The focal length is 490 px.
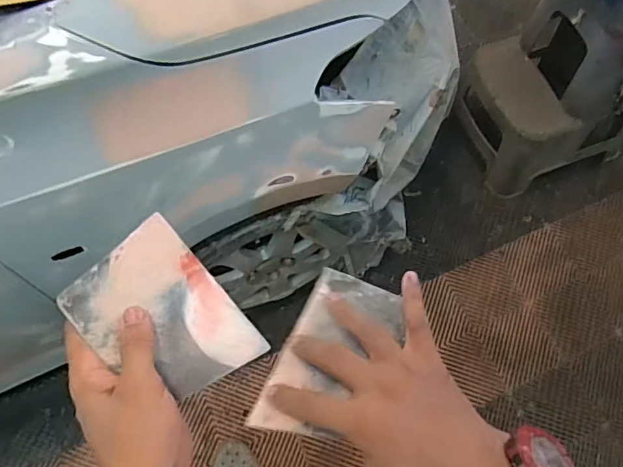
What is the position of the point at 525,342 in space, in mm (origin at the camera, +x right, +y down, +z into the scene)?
(670, 341, 1458)

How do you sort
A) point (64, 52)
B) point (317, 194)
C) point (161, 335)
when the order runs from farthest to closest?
point (317, 194), point (64, 52), point (161, 335)

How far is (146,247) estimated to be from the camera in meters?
0.43

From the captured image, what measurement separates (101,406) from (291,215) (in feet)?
2.55

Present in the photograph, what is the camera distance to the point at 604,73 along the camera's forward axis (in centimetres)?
122.8

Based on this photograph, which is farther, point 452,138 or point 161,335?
point 452,138

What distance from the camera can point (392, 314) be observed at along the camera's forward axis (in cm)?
39.9

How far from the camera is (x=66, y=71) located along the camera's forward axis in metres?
0.74

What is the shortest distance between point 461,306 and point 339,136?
2.689 feet

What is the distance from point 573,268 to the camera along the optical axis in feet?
5.01

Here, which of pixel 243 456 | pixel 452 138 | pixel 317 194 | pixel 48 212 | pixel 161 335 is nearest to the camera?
pixel 161 335

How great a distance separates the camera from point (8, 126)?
0.75 m

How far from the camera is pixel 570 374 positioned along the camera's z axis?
139.5 cm

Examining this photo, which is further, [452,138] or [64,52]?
[452,138]

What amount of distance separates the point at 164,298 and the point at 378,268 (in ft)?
3.99

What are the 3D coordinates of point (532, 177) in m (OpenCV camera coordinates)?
(0.737, -0.186, 1.551)

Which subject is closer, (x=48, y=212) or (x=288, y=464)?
(x=48, y=212)

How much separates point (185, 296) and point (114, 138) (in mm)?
490

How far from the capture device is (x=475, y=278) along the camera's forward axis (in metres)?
1.53

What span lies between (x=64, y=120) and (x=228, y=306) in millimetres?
509

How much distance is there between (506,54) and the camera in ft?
4.90

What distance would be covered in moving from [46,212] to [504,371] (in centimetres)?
124.2

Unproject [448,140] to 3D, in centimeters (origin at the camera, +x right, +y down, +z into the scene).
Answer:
(47.9, -32.0, 166.0)
